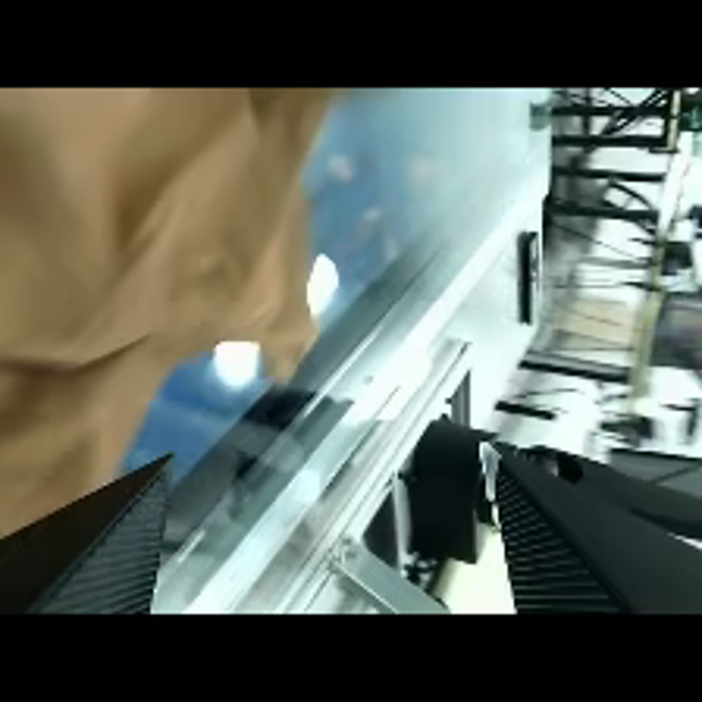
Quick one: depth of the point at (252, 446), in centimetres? approximately 54.6 cm
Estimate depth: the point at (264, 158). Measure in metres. approximately 0.467 m
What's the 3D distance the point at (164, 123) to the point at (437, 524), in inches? approximately 19.9 in
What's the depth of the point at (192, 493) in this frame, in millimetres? approximately 492 mm
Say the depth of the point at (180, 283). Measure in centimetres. approximately 41.6 cm
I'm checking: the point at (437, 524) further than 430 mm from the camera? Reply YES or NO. YES
